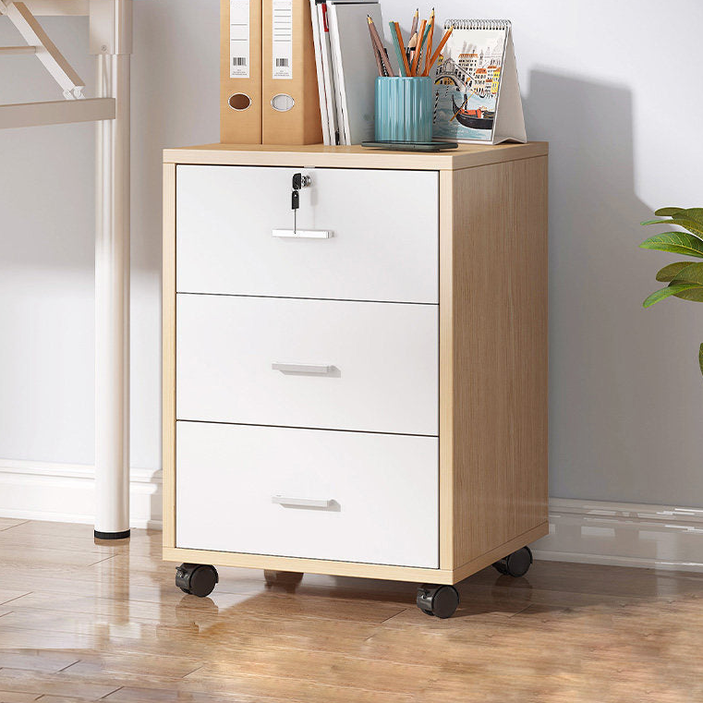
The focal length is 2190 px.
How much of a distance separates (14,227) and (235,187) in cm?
118

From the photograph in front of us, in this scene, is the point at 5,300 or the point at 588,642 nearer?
the point at 588,642

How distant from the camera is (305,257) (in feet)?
11.1

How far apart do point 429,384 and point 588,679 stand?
1.75ft

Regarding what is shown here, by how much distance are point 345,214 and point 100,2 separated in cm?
94

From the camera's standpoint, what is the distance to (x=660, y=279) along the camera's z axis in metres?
3.51

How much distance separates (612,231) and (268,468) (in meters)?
0.84

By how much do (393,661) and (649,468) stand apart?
98 centimetres

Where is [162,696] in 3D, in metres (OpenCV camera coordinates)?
(-0.25, 0.46, 2.94)

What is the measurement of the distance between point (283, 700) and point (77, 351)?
168cm

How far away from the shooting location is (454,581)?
336 centimetres

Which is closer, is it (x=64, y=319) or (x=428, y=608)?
(x=428, y=608)

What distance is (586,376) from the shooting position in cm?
399

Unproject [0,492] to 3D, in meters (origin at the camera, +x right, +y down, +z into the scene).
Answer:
(-0.73, 0.29, 4.55)

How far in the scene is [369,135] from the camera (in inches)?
147

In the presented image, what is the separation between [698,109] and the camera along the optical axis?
12.5 ft

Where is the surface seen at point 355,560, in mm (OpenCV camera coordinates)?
(6, 328, 3440)

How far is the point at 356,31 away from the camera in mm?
3684

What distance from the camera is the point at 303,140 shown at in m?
3.59

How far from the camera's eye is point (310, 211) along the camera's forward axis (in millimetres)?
3355
